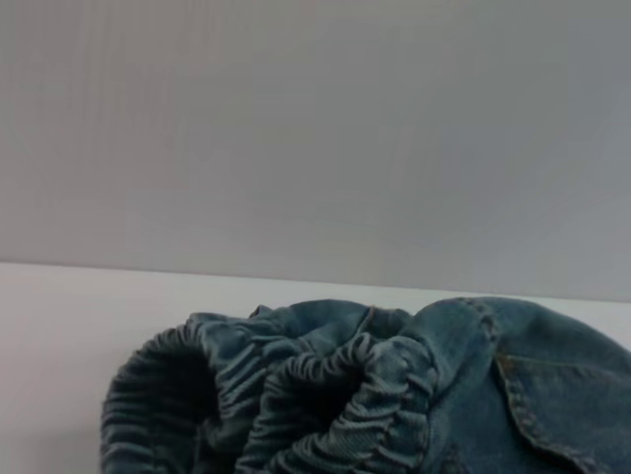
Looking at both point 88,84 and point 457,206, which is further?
point 457,206

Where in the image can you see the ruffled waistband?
(297, 396)

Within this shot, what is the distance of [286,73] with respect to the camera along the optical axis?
13.02 inches

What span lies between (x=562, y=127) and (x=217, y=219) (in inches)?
8.91

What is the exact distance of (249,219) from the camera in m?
0.372

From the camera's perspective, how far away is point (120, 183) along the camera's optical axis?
13.50 inches

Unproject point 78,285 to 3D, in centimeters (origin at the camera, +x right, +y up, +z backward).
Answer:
(-13.4, -2.7, -35.0)

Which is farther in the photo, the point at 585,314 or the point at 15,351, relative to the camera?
the point at 585,314

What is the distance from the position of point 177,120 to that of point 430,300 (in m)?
0.211

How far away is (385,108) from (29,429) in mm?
246

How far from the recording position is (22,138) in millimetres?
320

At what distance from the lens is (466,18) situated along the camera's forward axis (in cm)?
33.7

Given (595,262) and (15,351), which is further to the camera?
(595,262)

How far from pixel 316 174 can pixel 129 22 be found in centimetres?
13.3

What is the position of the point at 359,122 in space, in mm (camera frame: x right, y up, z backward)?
(30, 69, -355)

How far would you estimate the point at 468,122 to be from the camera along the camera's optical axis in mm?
370

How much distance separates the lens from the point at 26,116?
31.4 centimetres

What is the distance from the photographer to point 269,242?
0.384 m
